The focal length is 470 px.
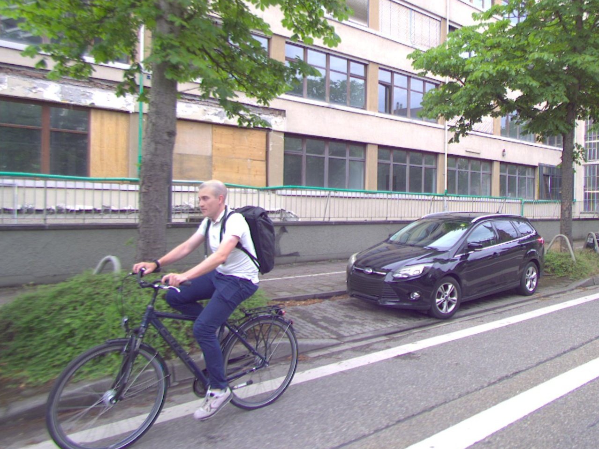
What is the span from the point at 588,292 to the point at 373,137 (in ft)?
55.3

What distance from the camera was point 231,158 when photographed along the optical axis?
2015 centimetres

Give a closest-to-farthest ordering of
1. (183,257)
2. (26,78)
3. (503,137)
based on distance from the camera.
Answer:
(183,257) < (26,78) < (503,137)

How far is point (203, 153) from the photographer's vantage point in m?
19.5

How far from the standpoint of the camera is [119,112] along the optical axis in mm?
17738

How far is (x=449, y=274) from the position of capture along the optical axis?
6.97m

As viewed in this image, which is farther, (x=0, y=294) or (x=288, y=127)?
(x=288, y=127)

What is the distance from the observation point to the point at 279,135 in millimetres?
21195

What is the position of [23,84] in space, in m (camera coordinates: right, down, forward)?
(-8.78, -4.37, 15.94)

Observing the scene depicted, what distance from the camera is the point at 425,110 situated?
463 inches

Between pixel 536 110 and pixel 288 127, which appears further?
pixel 288 127

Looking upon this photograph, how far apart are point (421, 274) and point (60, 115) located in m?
16.2

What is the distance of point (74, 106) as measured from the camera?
1697 cm

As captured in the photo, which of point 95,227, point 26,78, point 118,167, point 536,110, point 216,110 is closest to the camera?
point 95,227

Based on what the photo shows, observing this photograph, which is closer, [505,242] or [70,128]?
[505,242]

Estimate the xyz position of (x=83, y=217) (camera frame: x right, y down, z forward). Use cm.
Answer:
(-378, -13, 876)

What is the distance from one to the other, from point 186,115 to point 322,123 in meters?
6.58

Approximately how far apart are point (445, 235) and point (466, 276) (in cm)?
188

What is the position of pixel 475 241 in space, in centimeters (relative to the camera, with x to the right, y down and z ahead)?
(318, 31, 812)

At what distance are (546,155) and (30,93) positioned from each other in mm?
33165

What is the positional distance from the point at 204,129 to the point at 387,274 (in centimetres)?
1446

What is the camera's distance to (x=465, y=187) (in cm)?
3299

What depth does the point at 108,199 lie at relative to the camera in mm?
17420
